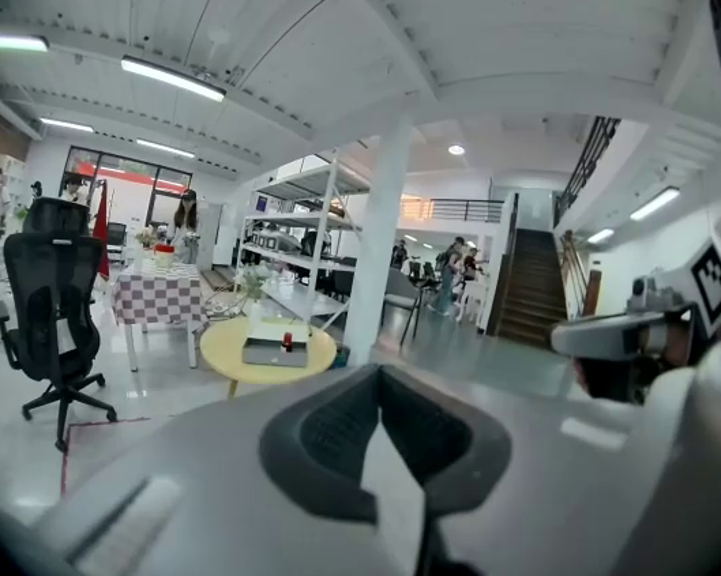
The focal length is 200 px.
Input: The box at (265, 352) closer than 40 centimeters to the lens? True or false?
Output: false
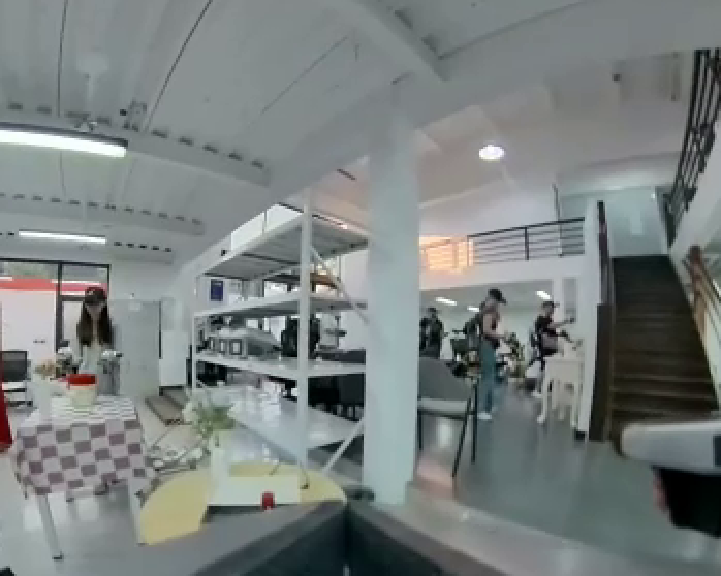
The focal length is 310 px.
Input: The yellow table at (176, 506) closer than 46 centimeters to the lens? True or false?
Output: false
